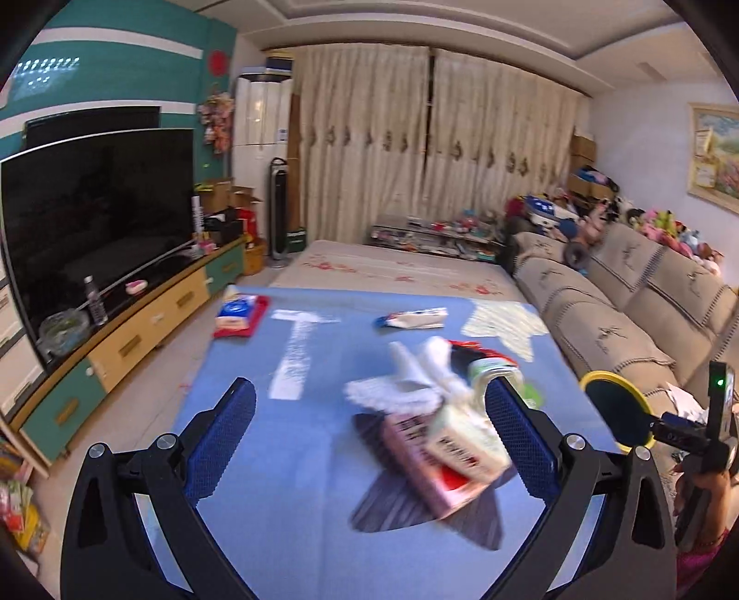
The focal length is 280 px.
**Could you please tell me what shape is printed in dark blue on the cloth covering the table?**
A large star

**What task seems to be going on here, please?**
Someone seems to be using hand-held grippers to pick up or tidy items on a table.

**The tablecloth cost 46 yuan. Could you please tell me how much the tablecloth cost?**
The tablecloth cost 46 yuan.

**Would the red-and-blue packet seen at x=240, y=316 be farther from the viewpoint than the blue cloth seen at x=324, y=462?**
yes

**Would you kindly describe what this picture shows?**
A living room with a blue-covered table holding assorted packets and household items, with a black gripper in front, a large TV on the left and a sofa with plush toys on the right.

